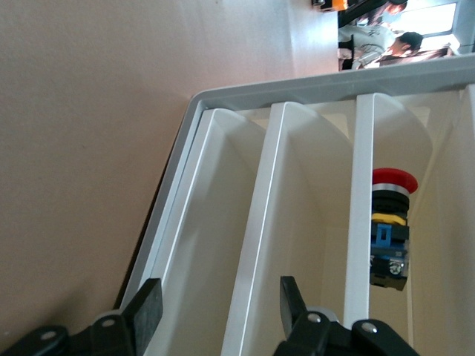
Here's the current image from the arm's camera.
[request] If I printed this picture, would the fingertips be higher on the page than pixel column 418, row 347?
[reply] yes
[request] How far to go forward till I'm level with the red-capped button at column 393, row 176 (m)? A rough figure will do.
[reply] 0.04 meters
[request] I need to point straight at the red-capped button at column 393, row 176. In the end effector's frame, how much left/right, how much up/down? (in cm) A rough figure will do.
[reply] 12 centimeters to the right; 6 centimeters up
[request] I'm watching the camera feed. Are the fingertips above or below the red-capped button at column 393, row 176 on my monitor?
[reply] below
